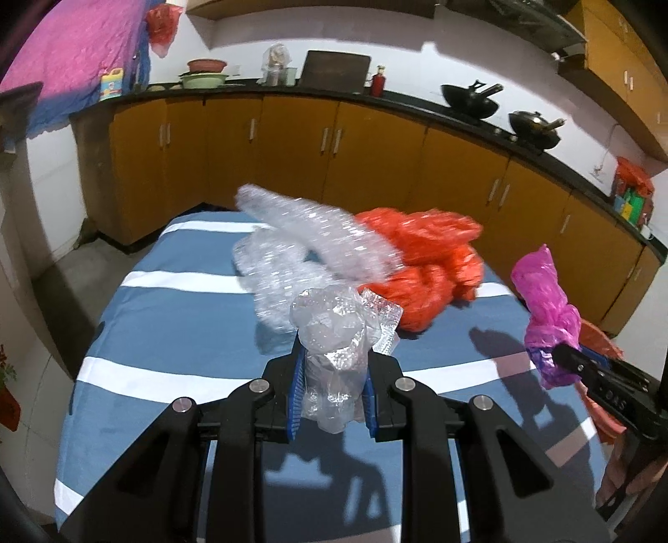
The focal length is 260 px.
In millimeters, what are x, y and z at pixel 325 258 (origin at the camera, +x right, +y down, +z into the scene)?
(-8, -12, 244)

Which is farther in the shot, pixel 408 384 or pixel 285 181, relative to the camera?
pixel 285 181

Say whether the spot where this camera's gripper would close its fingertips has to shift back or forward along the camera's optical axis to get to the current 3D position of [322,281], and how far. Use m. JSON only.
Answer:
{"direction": "forward", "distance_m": 0.098}

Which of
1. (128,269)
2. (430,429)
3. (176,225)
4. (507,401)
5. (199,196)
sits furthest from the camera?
(199,196)

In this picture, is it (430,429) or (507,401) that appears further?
(507,401)

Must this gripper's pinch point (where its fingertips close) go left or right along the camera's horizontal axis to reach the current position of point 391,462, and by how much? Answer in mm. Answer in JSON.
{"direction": "right", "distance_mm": 41}

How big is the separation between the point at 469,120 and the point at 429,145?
376mm

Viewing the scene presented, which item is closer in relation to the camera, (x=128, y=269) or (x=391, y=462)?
(x=391, y=462)

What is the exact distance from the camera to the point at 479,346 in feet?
0.818

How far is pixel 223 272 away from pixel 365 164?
91.7 centimetres

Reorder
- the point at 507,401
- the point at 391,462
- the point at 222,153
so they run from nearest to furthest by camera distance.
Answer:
the point at 391,462
the point at 507,401
the point at 222,153

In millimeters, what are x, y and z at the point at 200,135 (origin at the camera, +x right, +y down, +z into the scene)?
(-724, -740, 1122)

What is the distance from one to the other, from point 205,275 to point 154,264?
0.078 metres

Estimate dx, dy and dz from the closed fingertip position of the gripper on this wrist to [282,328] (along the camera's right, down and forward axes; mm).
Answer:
(-40, 11, 69)

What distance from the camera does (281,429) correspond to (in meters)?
0.062

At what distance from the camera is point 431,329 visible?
26.3 centimetres

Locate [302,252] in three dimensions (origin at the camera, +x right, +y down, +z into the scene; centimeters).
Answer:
(-2.9, -1.8, 24.4)

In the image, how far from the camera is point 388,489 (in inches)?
4.92

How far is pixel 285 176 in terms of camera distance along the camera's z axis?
3.815 ft

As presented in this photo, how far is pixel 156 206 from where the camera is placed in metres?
1.047

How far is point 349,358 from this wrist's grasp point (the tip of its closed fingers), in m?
0.033

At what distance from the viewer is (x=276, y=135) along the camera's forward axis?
3.484 ft

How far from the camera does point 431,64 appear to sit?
42.31 inches

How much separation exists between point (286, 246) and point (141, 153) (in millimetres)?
1127

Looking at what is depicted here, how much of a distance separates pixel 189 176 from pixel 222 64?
918mm

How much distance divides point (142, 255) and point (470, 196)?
1.569 meters

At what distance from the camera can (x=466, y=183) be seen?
3.073 ft
